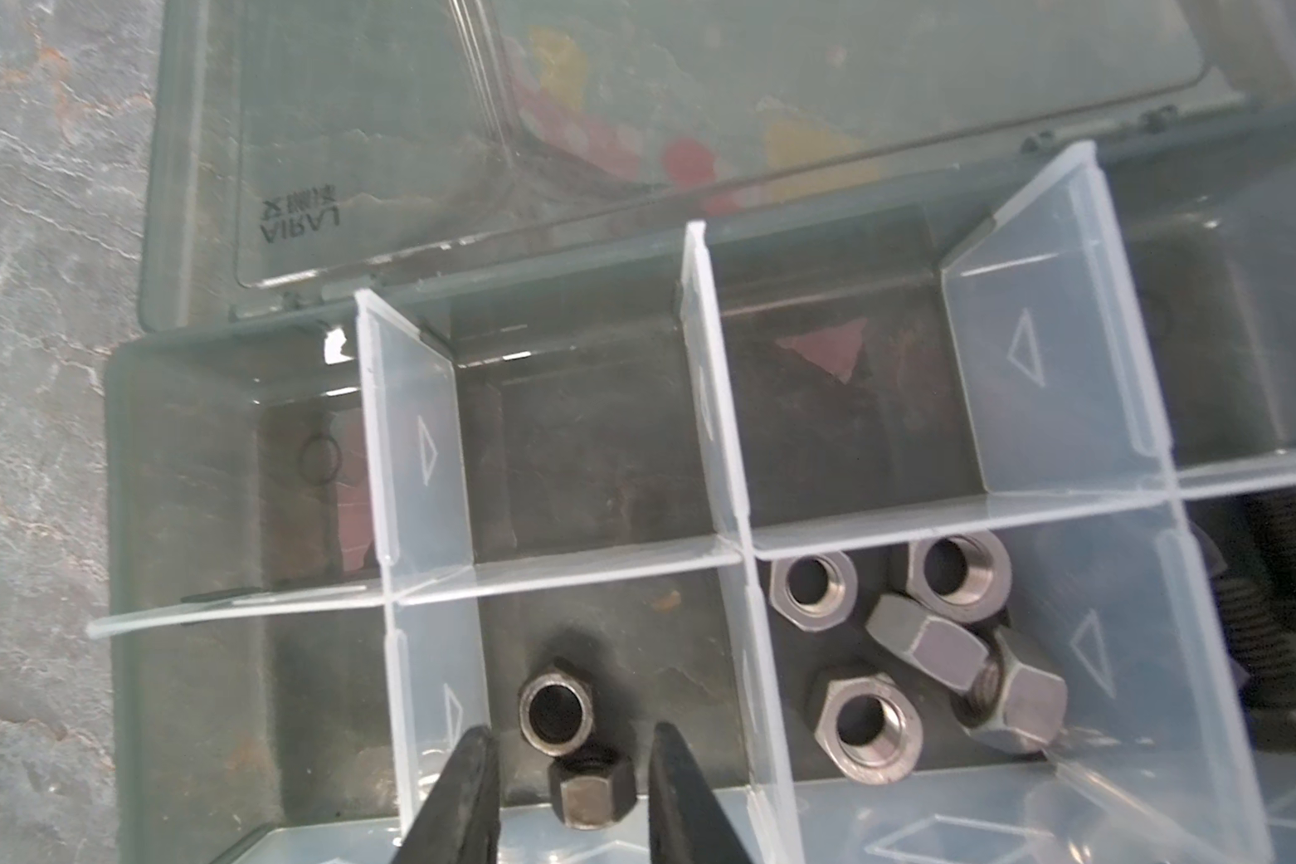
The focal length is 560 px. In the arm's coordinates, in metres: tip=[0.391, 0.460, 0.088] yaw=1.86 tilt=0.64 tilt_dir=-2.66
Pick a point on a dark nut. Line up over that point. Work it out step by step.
Dark nut: at (595, 775)
Going straight down, the gripper lands at: (599, 677)
Error right in the picture ≈ 0.000 m
Error up in the picture ≈ -0.019 m
Picture right, in the arm's axes = (cos(yaw), sin(yaw)) = (cos(1.86), sin(1.86)) = (-0.285, 0.958)
Picture up, in the arm's axes = (-sin(yaw), cos(yaw)) = (-0.958, -0.285)
Move = error right × picture right + error up × picture up = 0.000 × (-0.285, 0.958) + (-0.019) × (-0.958, -0.285) = (0.018, 0.005) m
Goal = tip + move = (0.391, 0.460) + (0.018, 0.005) = (0.409, 0.465) m
Distance to move = √(0.018² + 0.005²) = 0.019 m
Already lined up (within 0.02 m)? 0.019 < 0.02, so yes
